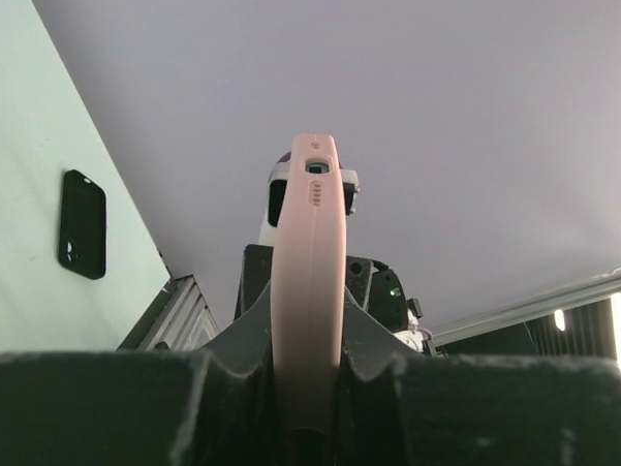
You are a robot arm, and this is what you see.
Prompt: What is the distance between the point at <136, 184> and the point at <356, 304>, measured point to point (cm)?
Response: 76.3

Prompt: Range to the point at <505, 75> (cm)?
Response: 71.4

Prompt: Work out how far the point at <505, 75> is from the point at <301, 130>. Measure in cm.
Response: 37.9

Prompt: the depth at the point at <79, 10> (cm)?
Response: 67.3

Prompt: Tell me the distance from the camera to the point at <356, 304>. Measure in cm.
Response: 10.7

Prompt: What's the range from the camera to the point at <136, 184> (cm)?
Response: 77.6

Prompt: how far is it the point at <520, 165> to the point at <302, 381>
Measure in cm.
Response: 81.7

